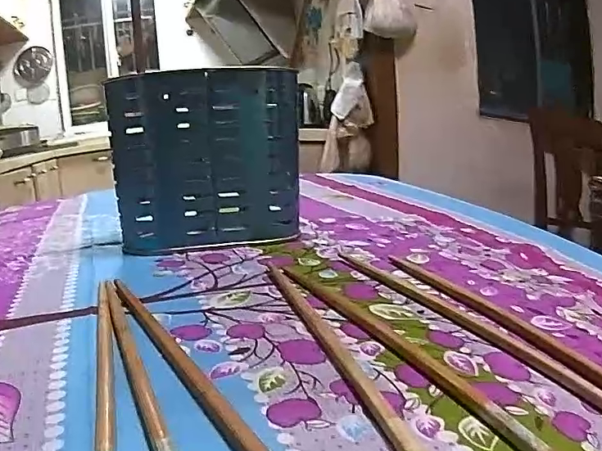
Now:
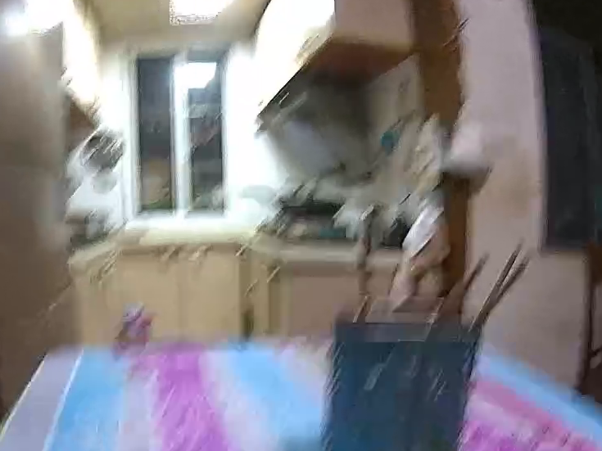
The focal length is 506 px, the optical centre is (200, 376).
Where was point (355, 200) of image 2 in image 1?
hidden
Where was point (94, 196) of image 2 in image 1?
[28, 110]
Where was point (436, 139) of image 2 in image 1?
[355, 5]
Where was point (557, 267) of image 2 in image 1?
[498, 129]
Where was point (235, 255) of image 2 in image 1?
hidden
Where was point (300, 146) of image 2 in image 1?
[230, 38]
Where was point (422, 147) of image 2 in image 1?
[341, 15]
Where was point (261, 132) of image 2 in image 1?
[192, 31]
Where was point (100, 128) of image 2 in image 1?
[27, 45]
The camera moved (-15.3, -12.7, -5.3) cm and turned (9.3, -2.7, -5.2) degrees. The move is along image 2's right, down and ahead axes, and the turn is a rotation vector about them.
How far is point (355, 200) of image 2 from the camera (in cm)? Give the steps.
Same point in image 1: hidden, so can't triangulate
Depth ≈ 248.5 cm
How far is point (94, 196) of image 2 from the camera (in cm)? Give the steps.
Same point in image 1: (28, 110)
Lens distortion: too large to triangulate
Depth ≈ 346.1 cm
